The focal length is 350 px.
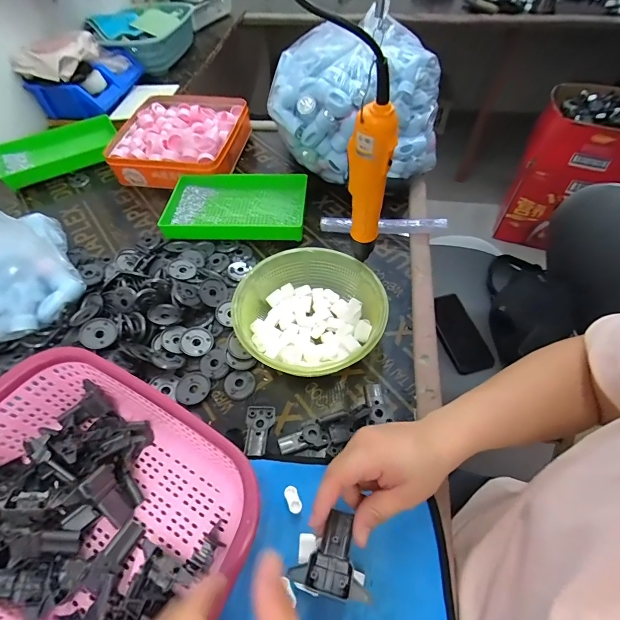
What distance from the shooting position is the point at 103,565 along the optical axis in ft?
1.030

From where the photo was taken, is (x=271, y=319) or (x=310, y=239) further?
(x=310, y=239)

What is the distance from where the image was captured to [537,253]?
57.83 inches

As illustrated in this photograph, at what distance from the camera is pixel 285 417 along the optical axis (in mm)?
424

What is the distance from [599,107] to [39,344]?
166.0 cm

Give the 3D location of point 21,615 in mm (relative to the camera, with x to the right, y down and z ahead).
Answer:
(-245, 260, 299)

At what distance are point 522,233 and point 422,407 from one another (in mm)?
1348

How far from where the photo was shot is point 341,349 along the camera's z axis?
0.443 metres

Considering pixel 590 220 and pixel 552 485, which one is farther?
pixel 590 220

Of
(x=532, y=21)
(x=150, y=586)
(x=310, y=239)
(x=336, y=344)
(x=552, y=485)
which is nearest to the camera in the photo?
(x=552, y=485)

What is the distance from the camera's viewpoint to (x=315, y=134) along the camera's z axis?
572mm

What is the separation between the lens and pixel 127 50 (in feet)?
3.113

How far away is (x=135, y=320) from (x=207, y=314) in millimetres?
93

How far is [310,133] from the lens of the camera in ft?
1.881

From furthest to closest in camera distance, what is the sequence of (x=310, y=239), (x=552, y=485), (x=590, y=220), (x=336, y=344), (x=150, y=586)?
1. (x=590, y=220)
2. (x=310, y=239)
3. (x=336, y=344)
4. (x=150, y=586)
5. (x=552, y=485)

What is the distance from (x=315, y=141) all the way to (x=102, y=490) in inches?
21.81

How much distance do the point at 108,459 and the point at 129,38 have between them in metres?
1.147

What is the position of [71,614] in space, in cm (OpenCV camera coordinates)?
(-21.3, 27.2, 31.4)

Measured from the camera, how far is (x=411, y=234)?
59.1 centimetres

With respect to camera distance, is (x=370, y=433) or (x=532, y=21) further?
(x=532, y=21)

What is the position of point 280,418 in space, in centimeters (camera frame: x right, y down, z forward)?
(-3.6, 13.0, 42.2)

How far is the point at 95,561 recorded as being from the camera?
0.315 meters

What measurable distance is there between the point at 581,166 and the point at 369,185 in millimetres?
1246
